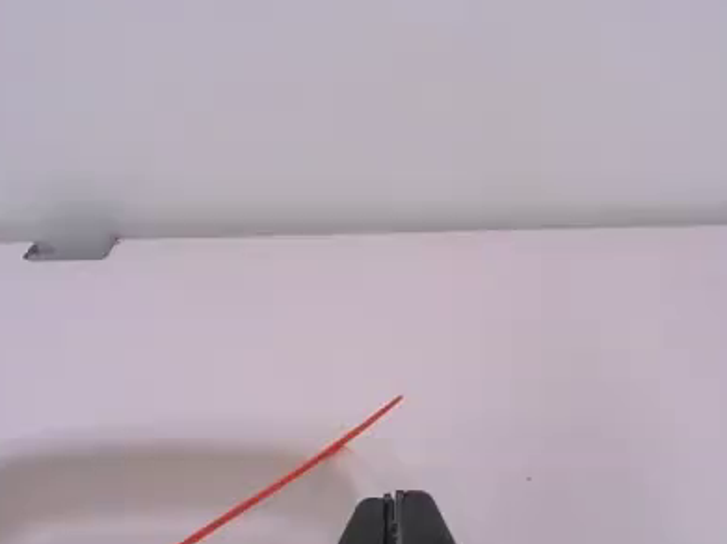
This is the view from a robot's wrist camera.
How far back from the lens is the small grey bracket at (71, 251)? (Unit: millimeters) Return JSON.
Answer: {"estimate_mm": 582}
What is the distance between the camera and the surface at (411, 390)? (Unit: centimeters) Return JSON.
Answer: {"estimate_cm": 41.5}
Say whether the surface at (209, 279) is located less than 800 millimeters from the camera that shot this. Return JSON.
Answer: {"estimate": true}
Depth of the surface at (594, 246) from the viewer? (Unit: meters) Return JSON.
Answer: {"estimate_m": 0.551}
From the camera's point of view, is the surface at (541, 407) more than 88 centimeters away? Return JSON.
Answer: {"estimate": false}
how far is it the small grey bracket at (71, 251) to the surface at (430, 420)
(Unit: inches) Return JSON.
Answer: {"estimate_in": 13.4}
